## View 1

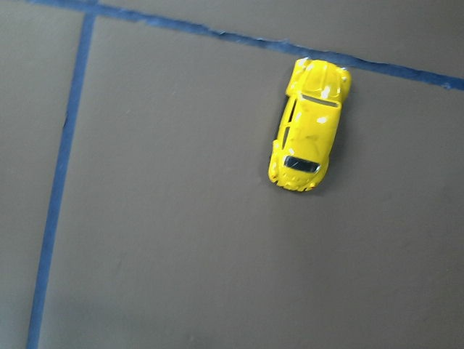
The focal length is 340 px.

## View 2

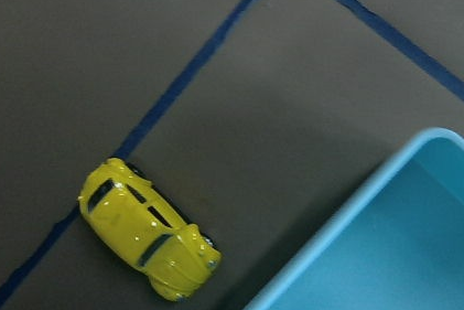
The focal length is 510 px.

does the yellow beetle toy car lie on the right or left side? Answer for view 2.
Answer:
left
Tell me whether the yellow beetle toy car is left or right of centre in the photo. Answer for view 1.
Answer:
right
